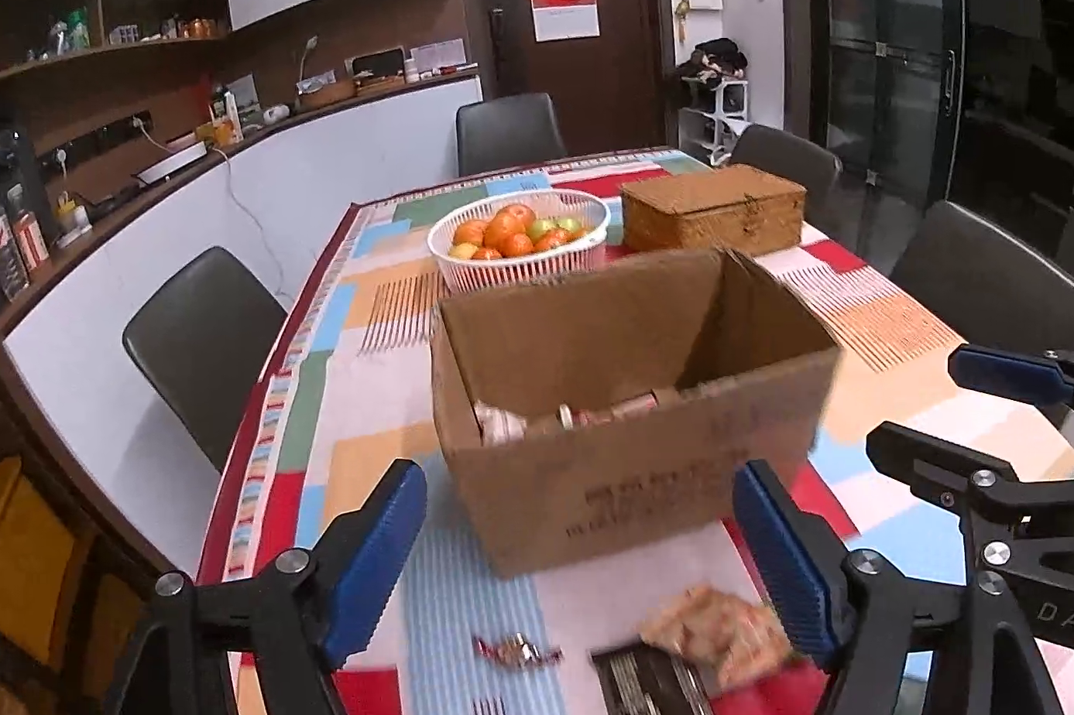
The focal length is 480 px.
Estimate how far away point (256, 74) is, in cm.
159.6
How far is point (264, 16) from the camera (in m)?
1.268
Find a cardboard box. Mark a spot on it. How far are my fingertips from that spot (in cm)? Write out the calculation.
Where the fingertips would meet: at (578, 465), depth: about 13.1 cm
Cardboard box: at (707, 326), depth: about 40.0 cm
Forward = object depth - fingertip depth = 40.0 - 13.1 = 26.9 cm
Right of the fingertips: about 11.0 cm
Down from the fingertips: about -4.7 cm
Straight-line distance = sqrt(forward^2 + right^2 + down^2) = sqrt(26.9^2 + 11.0^2 + (-4.7)^2) = 29.4 cm
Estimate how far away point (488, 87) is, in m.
2.007
